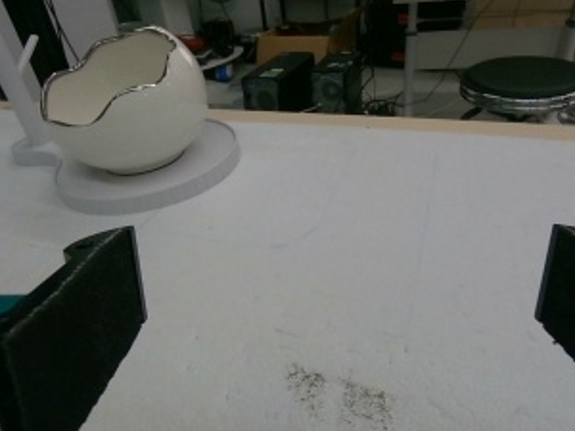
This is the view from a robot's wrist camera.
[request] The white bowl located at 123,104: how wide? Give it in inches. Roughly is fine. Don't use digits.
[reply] five inches
